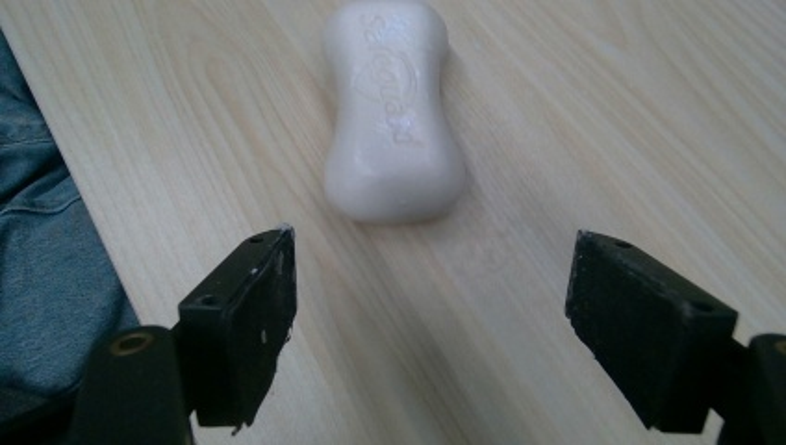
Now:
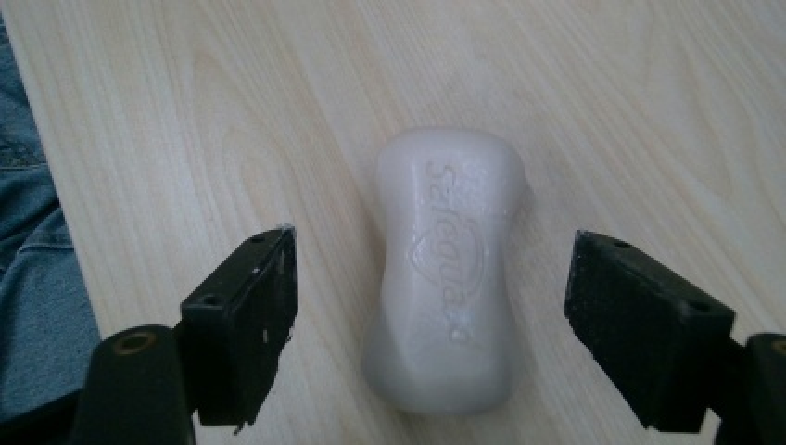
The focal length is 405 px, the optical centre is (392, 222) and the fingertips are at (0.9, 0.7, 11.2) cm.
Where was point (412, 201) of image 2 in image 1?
[351, 44]
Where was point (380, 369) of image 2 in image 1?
[340, 179]
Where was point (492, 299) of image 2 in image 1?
[427, 107]
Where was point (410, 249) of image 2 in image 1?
[353, 80]
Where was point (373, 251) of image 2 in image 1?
[330, 118]
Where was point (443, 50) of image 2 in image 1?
out of view
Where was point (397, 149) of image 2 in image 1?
[335, 15]
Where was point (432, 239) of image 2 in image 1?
[371, 70]
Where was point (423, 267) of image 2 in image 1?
[366, 91]
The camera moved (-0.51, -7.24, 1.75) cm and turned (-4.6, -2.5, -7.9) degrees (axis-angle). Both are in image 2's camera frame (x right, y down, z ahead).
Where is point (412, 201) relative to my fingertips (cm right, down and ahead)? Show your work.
Same point in image 1: (351, 44)
Lens distortion: small
With the camera's turn undone = (351, 44) rotated by (4.6, 2.5, 7.9) degrees = (396, 1)
Parallax in y = 1 - 201 = -200 px
Pixels from centre = 1 - 222 = -221 px
Depth = (focal length × move down - pixels from centre × move ahead) / parallax = (405 × (-7.24) - (-221) × 1.75) / (-200) = (-2932.2 - (-386.75)) / (-200) = -2545.45 / (-200) = 12.7 cm
Right of the camera = (x - centre x) × depth / focal length = (412 - 392) × 12.7 / 405 = 0.6 cm
Down from the camera = (y - centre y) × depth / focal length = (201 - 222) × 12.7 / 405 = -0.7 cm
Offset = (right, down, depth) - fingertips = (0.6, -0.7, 12.7) - (0.9, 0.7, 11.2) = (-0.3, -1.4, 1.5) cm
Would the fingertips close on that exact spot? no
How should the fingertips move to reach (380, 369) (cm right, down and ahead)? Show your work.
Same point in image 1: (340, 179)
Lens distortion: small
With the camera's turn undone = (340, 179) rotated by (4.6, 2.5, 7.9) degrees = (366, 141)
Parallax in y = 141 - 369 = -228 px
Pixels from centre = 141 - 222 = -81 px
Depth = (focal length × move down - pixels from centre × move ahead) / parallax = (405 × (-7.24) - (-81) × 1.75) / (-228) = (-2932.2 - (-141.75)) / (-228) = -2790.45 / (-228) = 12.2 cm
Right of the camera = (x - centre x) × depth / focal length = (380 - 392) × 12.2 / 405 = -0.4 cm
Down from the camera = (y - centre y) × depth / focal length = (369 - 222) × 12.2 / 405 = 4.4 cm
Offset = (right, down, depth) - fingertips = (-0.4, 4.4, 12.2) - (0.9, 0.7, 11.2) = (-1.3, 3.7, 1.0) cm
Would the fingertips close on that exact spot? no
